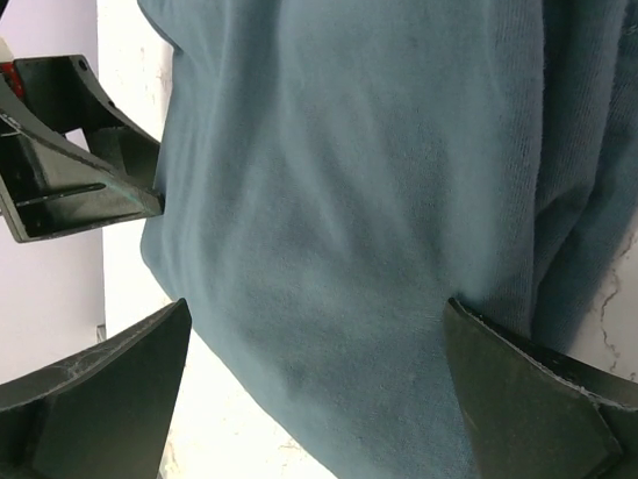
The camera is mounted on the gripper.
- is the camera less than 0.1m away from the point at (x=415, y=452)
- no
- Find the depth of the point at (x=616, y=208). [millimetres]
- about 114mm
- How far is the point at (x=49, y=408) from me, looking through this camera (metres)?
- about 0.072m
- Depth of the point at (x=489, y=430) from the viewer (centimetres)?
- about 10.9cm
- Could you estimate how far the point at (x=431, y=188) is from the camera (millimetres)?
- about 139mm
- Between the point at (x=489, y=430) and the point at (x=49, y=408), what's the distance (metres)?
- about 0.095m
